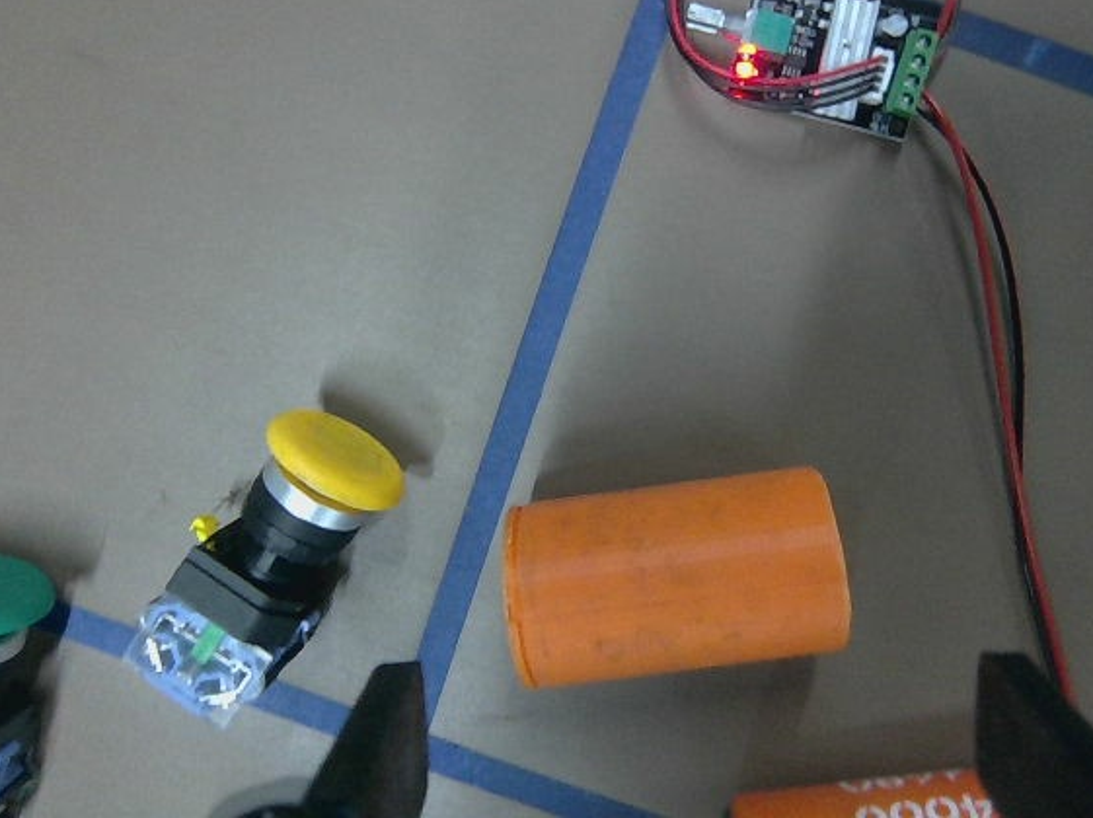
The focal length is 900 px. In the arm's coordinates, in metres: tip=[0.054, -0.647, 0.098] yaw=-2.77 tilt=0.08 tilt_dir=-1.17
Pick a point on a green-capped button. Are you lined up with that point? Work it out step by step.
Green-capped button: at (22, 585)
Spot straight below the gripper: (678, 590)
Gap right in the picture ~ -0.177 m
Gap up in the picture ~ -0.005 m
Picture right, in the arm's axes = (cos(yaw), sin(yaw)) = (cos(-2.77), sin(-2.77)) = (-0.932, -0.363)
Picture up, in the arm's axes = (-sin(yaw), cos(yaw)) = (0.363, -0.932)
Move = gap right * picture right + gap up * picture up = -0.177 * (-0.932, -0.363) + (-0.005) * (0.363, -0.932) = (0.163, 0.069) m
Target = tip + move = (0.054, -0.647) + (0.163, 0.069) = (0.217, -0.578) m
Distance to move = sqrt(0.163**2 + 0.069**2) = 0.177 m
Lined up (within 0.02 m)? 0.177 >= 0.02, so no
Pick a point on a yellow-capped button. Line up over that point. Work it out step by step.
Yellow-capped button: at (320, 448)
Spot straight below the gripper: (678, 590)
Gap right in the picture ~ -0.088 m
Gap up in the picture ~ 0.033 m
Picture right, in the arm's axes = (cos(yaw), sin(yaw)) = (cos(-2.77), sin(-2.77)) = (-0.932, -0.363)
Picture up, in the arm's axes = (-sin(yaw), cos(yaw)) = (0.363, -0.932)
Move = gap right * picture right + gap up * picture up = -0.088 * (-0.932, -0.363) + 0.033 * (0.363, -0.932) = (0.094, 0.001) m
Target = tip + move = (0.054, -0.647) + (0.094, 0.001) = (0.148, -0.646) m
Distance to move = sqrt(0.094**2 + 0.001**2) = 0.094 m
Lined up before the move (within 0.02 m)? 0.094 >= 0.02, so no
